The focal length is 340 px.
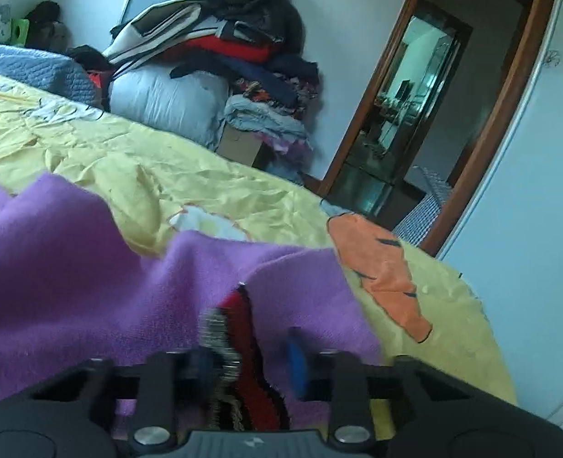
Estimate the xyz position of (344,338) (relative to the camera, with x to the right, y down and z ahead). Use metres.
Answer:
(0.031, 0.052, 0.159)

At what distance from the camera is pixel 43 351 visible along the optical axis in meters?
0.108

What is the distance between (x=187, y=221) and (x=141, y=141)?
0.531 ft

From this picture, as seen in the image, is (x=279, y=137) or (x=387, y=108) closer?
(x=279, y=137)

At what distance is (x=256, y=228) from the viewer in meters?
0.274

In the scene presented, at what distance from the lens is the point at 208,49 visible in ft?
4.930

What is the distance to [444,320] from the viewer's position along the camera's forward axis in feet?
0.870

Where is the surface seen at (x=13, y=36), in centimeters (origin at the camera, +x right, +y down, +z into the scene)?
(-182.6, -142.3, 156.1)

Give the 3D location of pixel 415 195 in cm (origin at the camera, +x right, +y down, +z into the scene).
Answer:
(145.1, -37.4, 350.4)

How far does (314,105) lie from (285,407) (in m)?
2.057

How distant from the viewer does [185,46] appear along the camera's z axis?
1.508 m

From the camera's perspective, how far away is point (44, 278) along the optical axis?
0.126 metres

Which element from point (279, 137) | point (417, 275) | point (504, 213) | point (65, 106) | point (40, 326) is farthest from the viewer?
point (279, 137)

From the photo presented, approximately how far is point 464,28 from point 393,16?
70.96 inches

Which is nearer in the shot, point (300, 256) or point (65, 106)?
point (300, 256)

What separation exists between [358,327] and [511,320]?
2.149 feet

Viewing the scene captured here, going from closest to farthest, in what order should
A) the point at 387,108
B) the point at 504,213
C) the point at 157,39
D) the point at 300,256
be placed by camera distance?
the point at 300,256
the point at 504,213
the point at 157,39
the point at 387,108

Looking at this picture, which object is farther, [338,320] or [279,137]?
[279,137]

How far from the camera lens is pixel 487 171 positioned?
92.9cm

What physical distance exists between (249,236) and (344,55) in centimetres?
195.1

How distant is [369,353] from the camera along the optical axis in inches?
6.25

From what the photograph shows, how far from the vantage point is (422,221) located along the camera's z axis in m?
1.375

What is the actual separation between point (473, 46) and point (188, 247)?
12.443 feet
